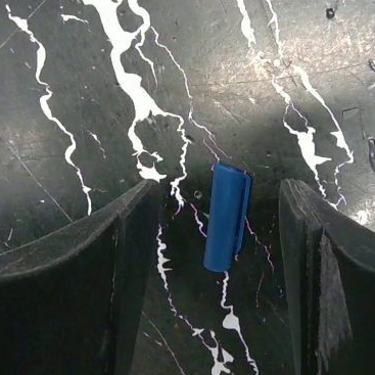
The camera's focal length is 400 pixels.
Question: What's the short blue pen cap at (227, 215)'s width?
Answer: 1.5 centimetres

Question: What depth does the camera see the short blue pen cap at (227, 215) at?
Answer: 15.4 centimetres

